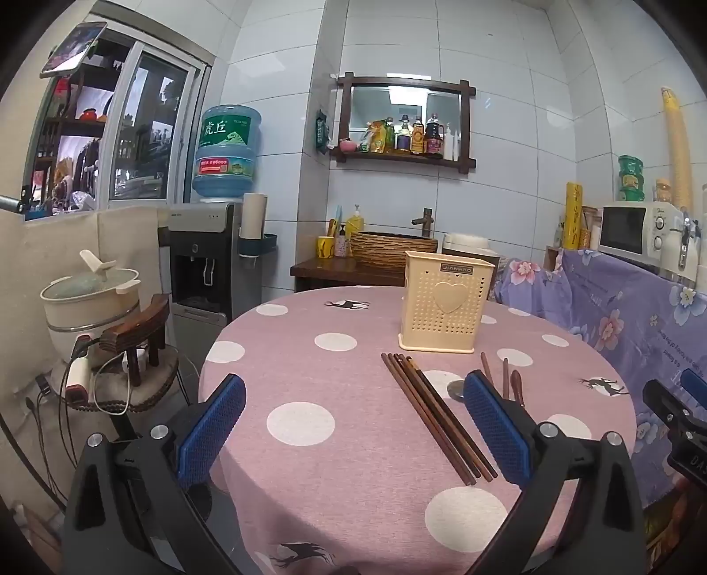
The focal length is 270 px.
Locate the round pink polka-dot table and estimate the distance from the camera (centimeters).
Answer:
[309, 381], 33.6 centimeters

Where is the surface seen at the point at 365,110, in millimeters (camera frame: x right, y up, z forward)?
(64, 1062, 1283)

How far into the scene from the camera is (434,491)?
0.587ft

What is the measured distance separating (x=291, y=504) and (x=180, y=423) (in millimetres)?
152

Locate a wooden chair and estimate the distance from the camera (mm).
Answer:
[137, 336], 376 mm

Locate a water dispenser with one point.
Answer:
(208, 261)

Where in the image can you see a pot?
(89,301)

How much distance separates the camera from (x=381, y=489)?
0.18m

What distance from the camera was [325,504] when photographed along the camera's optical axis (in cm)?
16.5

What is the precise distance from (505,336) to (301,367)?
0.42 m

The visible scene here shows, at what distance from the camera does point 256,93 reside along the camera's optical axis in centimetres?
96.1

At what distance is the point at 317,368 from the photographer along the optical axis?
0.37 m

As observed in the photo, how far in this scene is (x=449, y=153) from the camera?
1194mm

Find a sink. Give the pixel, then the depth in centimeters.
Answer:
(389, 248), 103.2 centimeters

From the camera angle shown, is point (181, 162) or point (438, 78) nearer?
point (181, 162)

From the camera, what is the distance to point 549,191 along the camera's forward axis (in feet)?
3.89

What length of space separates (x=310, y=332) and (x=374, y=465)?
0.30 meters

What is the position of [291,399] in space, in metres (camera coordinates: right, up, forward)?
(-0.074, -0.120, 0.297)

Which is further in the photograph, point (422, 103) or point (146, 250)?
point (422, 103)

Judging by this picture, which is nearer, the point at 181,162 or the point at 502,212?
the point at 181,162

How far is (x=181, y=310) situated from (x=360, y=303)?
2.634 feet

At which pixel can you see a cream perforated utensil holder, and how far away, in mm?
[446, 305], 415 mm

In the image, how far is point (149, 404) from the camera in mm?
396
